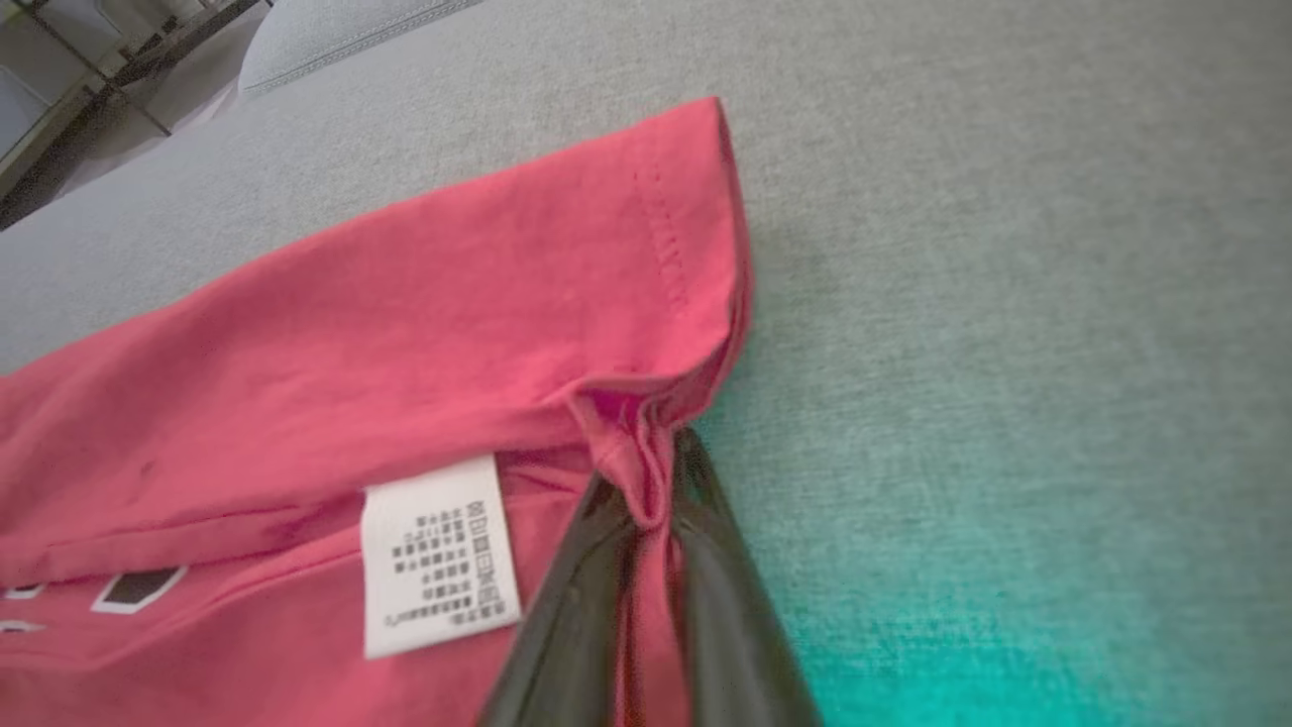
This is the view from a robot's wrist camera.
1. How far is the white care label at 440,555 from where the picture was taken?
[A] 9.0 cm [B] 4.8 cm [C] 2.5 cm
A
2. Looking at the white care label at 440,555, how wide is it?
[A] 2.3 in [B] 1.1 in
B
